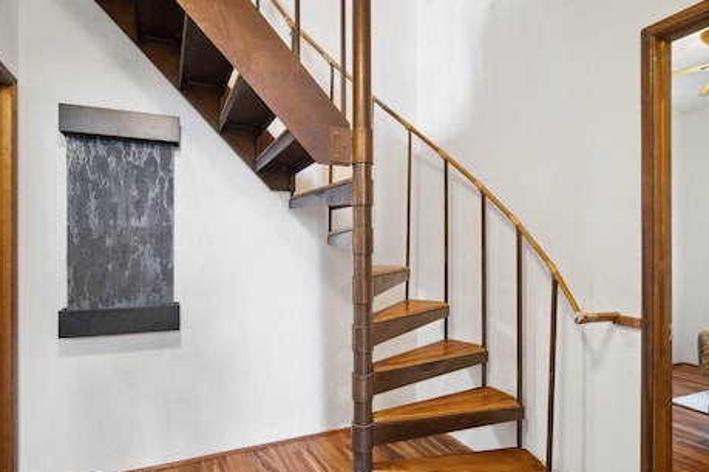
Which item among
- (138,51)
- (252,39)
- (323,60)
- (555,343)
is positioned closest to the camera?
(252,39)

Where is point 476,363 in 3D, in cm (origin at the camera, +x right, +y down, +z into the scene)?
(67, 70, 227)

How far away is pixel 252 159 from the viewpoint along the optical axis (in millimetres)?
2525

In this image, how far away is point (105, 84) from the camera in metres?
2.28

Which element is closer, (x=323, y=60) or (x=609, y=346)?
(x=609, y=346)

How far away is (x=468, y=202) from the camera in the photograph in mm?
2671

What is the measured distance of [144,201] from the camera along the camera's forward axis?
91.7 inches

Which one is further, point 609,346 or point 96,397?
point 96,397

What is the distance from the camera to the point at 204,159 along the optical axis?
97.7 inches

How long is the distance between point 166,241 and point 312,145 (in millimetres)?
1177

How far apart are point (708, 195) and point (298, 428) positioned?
4.82 metres

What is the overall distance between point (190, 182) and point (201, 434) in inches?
59.8

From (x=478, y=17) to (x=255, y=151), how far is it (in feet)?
5.31

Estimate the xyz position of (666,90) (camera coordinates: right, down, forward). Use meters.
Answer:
(1.23, -0.57, 1.71)

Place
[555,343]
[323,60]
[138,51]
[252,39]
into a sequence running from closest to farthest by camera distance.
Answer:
[252,39] < [555,343] < [138,51] < [323,60]

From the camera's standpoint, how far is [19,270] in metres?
2.06

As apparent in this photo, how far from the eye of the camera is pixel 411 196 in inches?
123

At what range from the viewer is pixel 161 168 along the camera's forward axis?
2.37m

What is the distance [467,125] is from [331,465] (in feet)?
7.41

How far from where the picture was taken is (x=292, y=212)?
8.87ft

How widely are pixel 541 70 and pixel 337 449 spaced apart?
97.4 inches

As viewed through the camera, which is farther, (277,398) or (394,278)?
(277,398)

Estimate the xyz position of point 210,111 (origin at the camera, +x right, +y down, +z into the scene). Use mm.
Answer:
(-846, -723, 2430)
